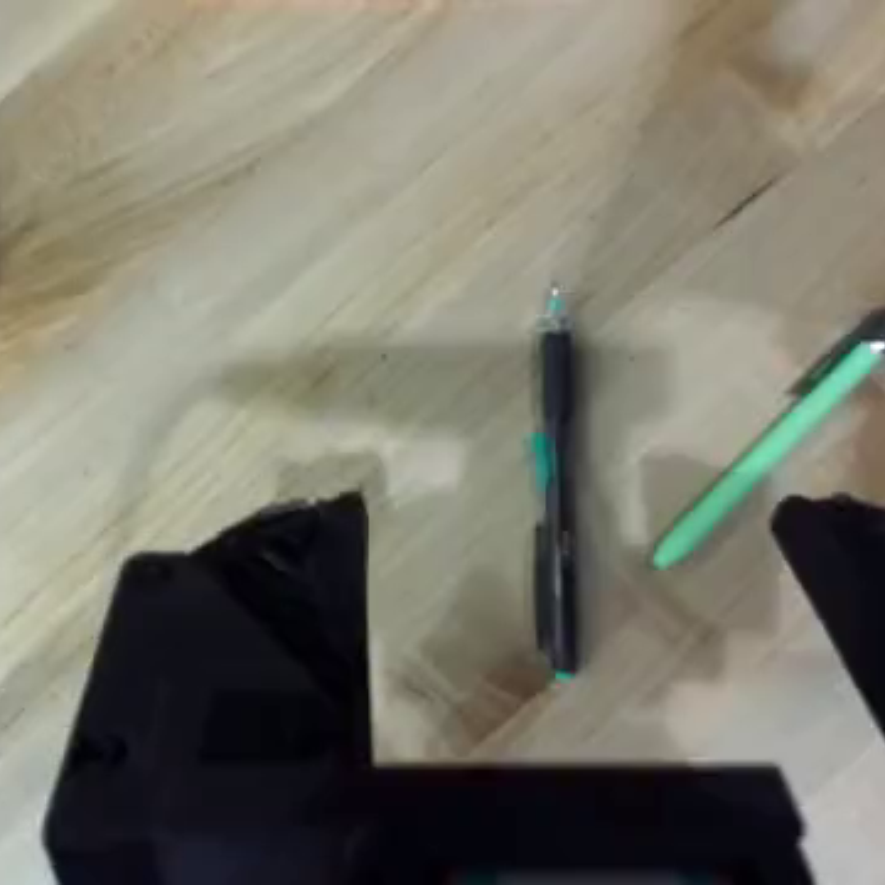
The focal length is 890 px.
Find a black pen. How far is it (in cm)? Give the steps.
Pixel: (556, 342)
Edge pixels: (551, 291), (557, 677)
Size in the image = sqrt((557 - 551)^2 + (677 - 291)^2) = 386 px
Actual size: about 14.6 cm
Depth = focal length * actual size / size in the image = 890 * 14.6 / 386 = 33.7 cm
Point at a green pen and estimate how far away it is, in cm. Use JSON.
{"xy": [846, 367], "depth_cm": 33.0}
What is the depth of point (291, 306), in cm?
35.4
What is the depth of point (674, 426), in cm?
34.1
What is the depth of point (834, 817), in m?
0.33
